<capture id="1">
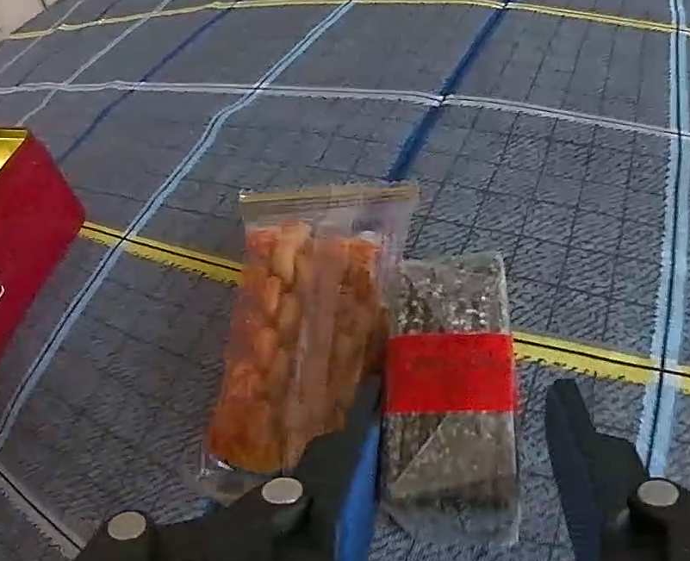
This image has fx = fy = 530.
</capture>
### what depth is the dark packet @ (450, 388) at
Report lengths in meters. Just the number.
0.103

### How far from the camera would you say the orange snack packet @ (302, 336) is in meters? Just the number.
0.137

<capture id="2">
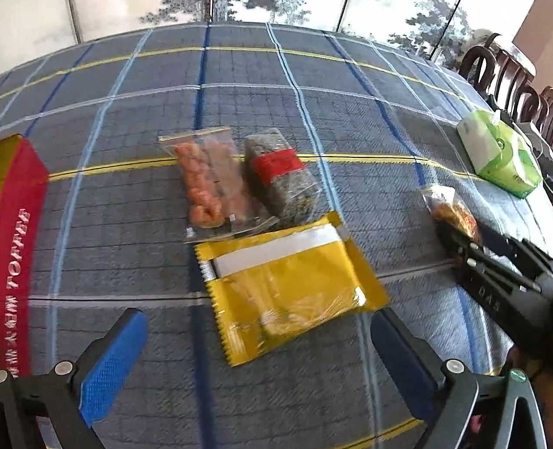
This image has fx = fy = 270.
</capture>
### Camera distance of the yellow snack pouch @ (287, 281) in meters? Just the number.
0.147

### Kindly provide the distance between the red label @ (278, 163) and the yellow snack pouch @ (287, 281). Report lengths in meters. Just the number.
0.072

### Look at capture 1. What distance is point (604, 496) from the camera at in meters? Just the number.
0.072

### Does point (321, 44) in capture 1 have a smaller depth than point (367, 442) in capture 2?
no

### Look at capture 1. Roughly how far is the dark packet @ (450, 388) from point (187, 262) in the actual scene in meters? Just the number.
0.126

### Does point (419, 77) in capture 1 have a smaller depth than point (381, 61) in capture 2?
yes

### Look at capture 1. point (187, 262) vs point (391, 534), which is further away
point (187, 262)

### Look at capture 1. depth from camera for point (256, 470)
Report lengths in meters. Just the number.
0.121

